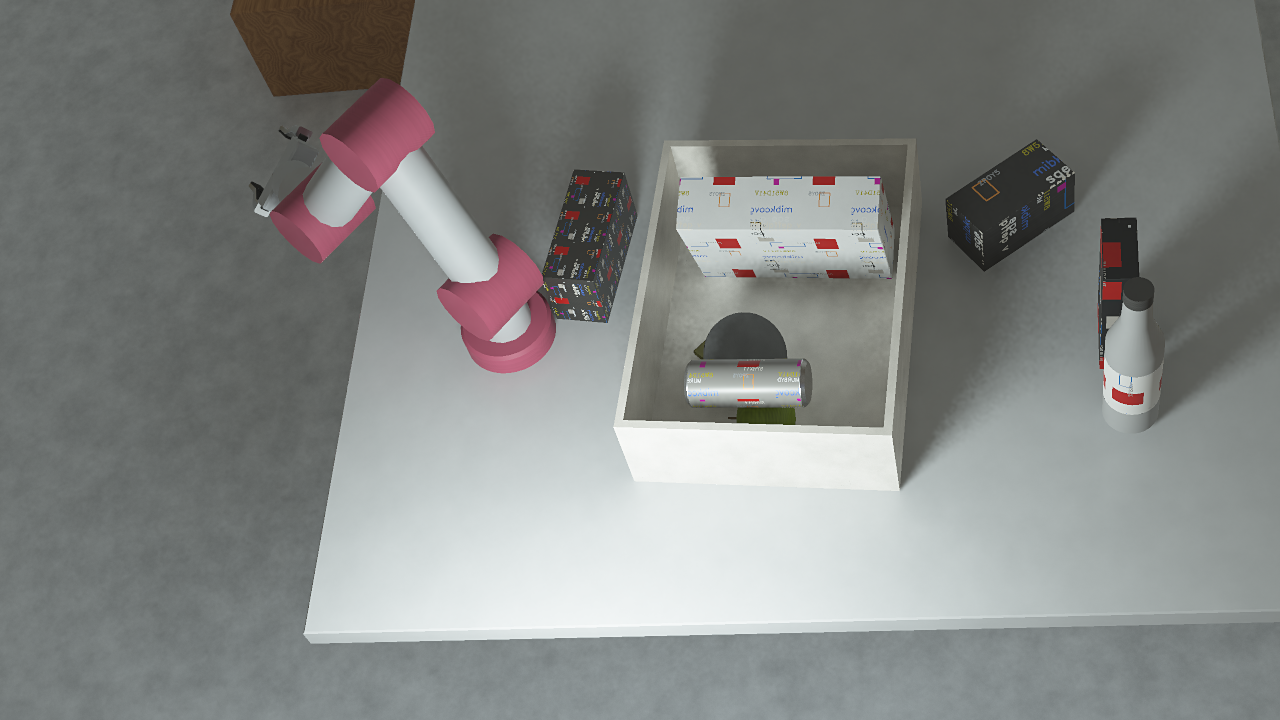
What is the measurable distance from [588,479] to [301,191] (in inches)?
19.02

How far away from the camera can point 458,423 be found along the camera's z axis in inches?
83.96

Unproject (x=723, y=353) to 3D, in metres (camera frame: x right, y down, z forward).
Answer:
(0.096, -0.007, 2.061)

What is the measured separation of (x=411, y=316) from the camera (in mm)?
2234

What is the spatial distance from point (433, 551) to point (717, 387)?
1.251ft

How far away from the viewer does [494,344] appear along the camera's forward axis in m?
2.143

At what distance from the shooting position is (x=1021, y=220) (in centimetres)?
207.7

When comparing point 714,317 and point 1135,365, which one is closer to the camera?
point 1135,365

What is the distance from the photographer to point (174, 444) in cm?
336.2

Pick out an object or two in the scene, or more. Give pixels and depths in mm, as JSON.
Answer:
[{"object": "bottle", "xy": [1133, 362], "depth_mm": 1844}, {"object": "can", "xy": [748, 383], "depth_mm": 1941}]

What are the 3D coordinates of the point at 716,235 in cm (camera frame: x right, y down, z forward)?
(8.6, -14.0, 202.5)

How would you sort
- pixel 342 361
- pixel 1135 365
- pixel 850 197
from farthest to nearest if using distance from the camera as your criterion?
1. pixel 342 361
2. pixel 850 197
3. pixel 1135 365

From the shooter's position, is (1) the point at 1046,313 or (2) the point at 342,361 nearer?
(1) the point at 1046,313

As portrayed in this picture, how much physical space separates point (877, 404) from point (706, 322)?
0.237 meters

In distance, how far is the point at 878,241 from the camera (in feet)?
6.560

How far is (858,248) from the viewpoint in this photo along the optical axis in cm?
202.8

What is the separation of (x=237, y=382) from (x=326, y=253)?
53.13 inches

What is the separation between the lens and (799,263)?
2.098 m
